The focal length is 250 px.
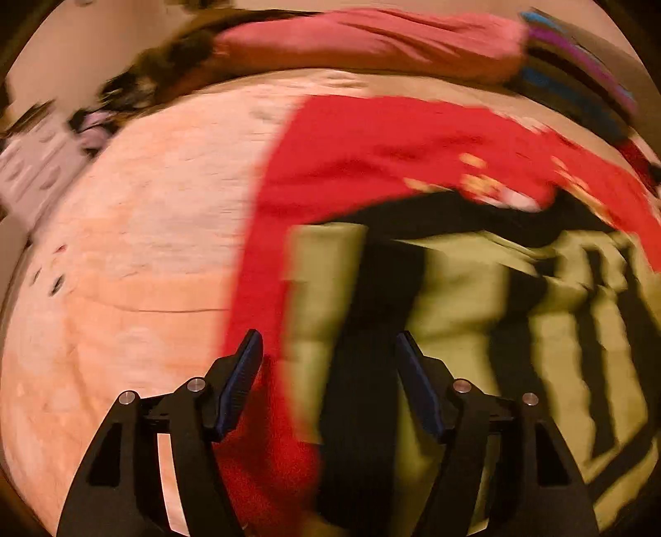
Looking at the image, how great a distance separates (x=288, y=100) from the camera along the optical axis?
0.33 metres

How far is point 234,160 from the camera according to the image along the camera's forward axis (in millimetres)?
244

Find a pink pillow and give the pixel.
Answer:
(371,41)

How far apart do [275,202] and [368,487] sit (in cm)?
19.0

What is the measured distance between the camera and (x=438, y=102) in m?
0.28

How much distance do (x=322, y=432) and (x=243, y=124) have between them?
364 millimetres

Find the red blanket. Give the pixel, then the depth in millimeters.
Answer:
[371, 157], 197 millimeters

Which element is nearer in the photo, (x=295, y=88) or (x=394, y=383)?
(x=394, y=383)

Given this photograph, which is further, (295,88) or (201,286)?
(295,88)

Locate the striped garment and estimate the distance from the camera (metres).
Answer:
[462, 330], 0.118 metres

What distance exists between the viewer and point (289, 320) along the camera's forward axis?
0.455ft

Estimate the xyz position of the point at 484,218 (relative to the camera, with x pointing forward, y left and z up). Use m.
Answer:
(0.160, -0.116, 0.040)

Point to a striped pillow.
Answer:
[578,74]

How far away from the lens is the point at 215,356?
0.14m

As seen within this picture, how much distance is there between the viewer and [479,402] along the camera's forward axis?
62 mm

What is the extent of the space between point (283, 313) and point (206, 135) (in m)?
0.31

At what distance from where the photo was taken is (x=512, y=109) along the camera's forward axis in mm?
352

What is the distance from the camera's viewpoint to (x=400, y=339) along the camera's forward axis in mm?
105

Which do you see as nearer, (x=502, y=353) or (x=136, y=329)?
(x=502, y=353)

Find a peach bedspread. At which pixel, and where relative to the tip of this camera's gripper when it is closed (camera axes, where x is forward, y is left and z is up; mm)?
(136, 247), offset (61, 183, 58)

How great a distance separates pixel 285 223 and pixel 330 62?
0.54 m

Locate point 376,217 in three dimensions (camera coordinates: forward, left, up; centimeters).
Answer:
(16.2, -3.1, 3.6)
